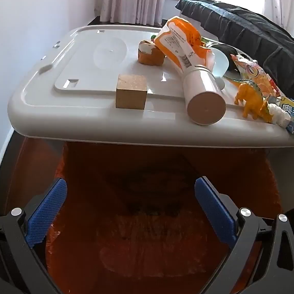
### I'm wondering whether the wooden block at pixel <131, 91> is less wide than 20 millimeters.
Nope.

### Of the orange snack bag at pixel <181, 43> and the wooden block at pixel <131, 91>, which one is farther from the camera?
orange snack bag

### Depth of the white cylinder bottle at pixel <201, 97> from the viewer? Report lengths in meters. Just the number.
0.151

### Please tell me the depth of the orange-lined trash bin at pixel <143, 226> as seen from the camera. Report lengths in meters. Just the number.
0.404

